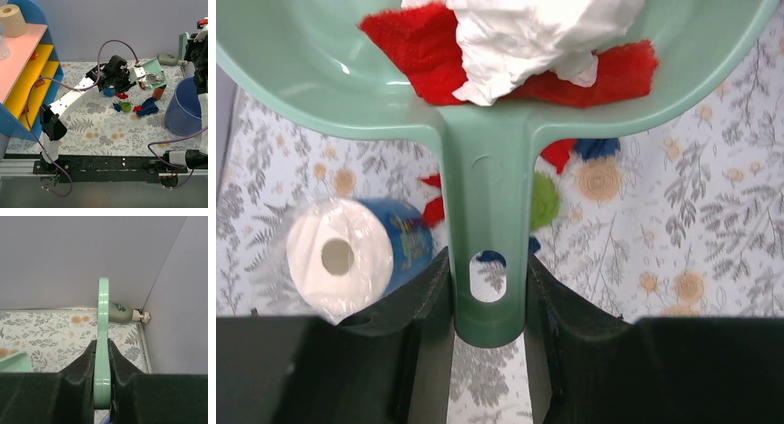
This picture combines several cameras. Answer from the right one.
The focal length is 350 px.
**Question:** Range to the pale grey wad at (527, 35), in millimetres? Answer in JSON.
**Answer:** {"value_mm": 78}

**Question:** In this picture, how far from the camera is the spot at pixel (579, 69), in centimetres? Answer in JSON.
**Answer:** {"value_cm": 9.3}

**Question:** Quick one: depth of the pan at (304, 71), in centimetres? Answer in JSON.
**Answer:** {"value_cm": 9.9}

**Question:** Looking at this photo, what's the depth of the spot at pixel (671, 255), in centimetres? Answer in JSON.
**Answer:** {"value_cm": 35.4}

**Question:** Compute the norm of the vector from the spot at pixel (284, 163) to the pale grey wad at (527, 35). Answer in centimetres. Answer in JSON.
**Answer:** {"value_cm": 46.2}

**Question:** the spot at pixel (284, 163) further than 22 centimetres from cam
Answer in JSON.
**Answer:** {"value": true}

